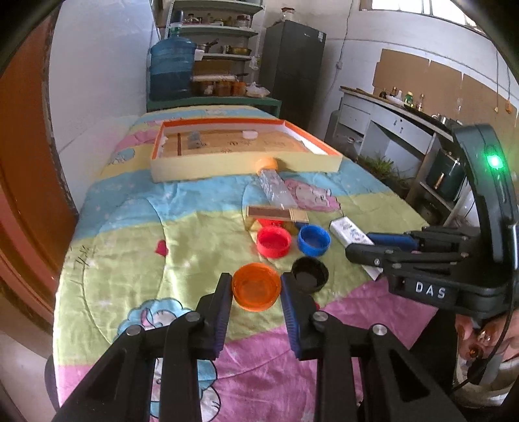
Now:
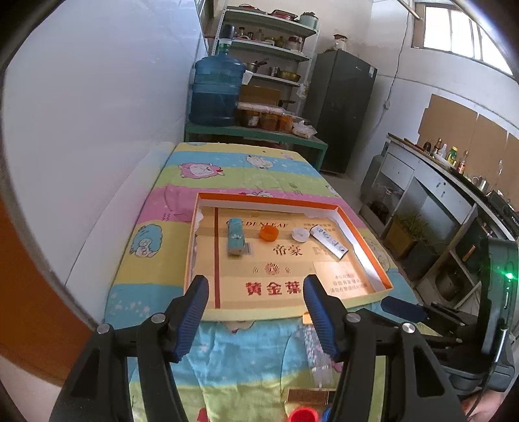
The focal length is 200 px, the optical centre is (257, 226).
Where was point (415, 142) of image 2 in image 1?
[370, 93]
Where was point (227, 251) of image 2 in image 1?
[188, 147]
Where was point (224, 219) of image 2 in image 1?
[185, 136]
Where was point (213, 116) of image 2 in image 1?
[171, 91]
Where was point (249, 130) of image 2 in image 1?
[206, 98]
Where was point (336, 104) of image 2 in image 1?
[289, 70]
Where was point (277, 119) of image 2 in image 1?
[231, 85]
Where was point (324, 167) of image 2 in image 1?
hidden
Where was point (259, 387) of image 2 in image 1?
[220, 217]
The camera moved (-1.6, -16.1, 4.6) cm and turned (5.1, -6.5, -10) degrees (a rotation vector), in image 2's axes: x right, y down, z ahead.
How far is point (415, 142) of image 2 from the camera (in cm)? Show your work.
Same point in image 1: (370, 93)
Lens distortion: too large to triangulate
Estimated depth ≈ 133.3 cm
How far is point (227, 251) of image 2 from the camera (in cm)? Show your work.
Same point in image 1: (188, 147)
Lens distortion: too large to triangulate
Estimated depth ≈ 28.7 cm
